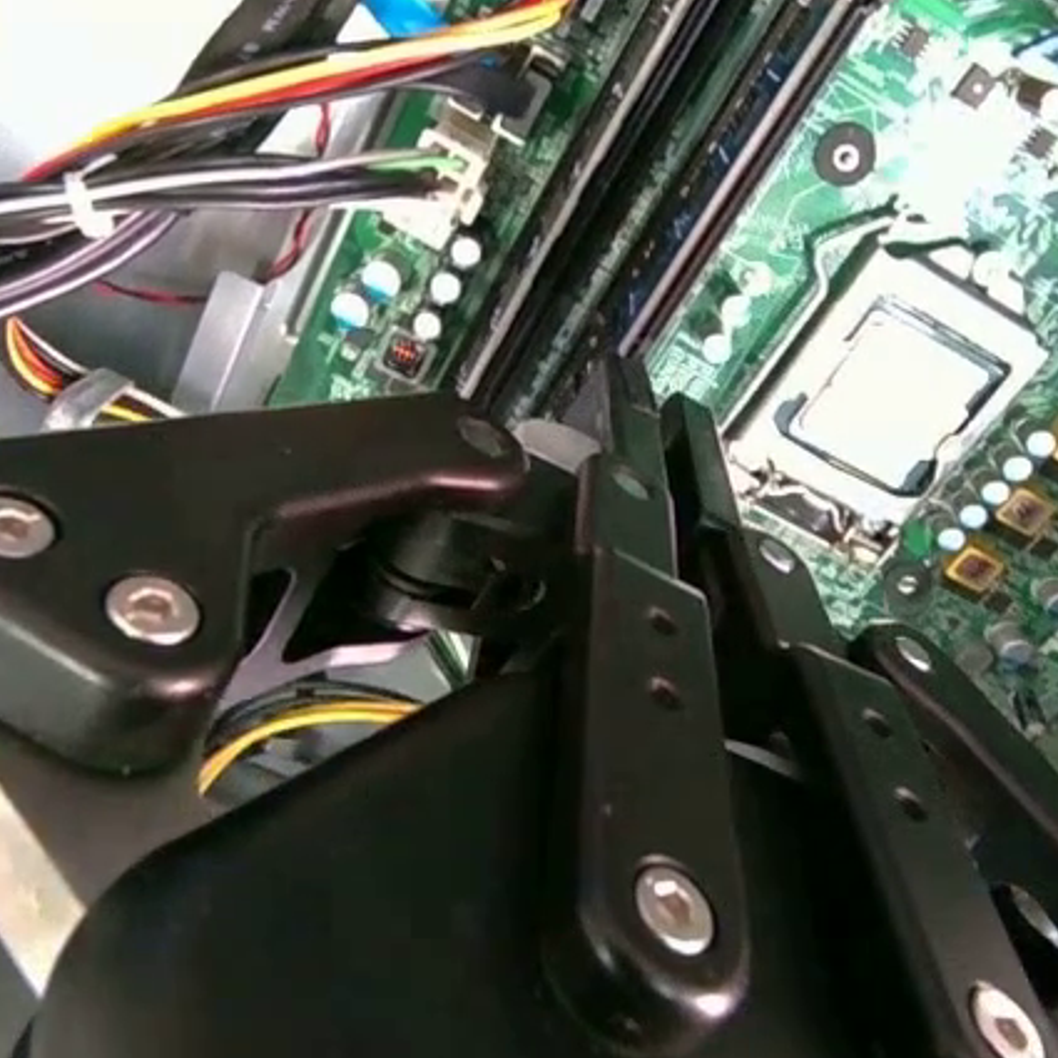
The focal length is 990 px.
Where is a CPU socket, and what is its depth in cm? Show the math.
Location: (909, 362)
Edges: (806, 499), (966, 283)
Size in the image = √((966 − 806)² + (499 − 283)²) = 269 px
Actual size ≈ 5.8 cm
Distance from the camera = focal length × actual size ÷ size in the image = 990 × 5.8 ÷ 269 = 21.3 cm
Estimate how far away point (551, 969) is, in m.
0.06
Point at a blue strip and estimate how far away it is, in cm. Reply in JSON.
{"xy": [397, 3], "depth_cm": 14.7}
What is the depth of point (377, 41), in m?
0.14
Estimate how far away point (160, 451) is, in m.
0.09
